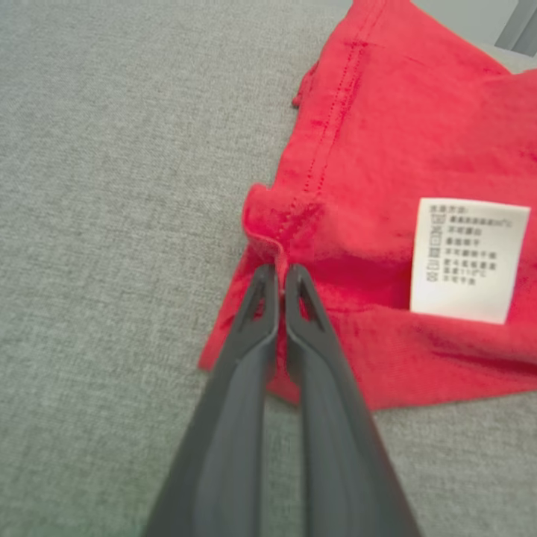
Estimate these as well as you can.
For a 4 centimetres opening, is the label at 470,260 narrow enough?
yes

depth from camera for the label at 470,260
10 centimetres

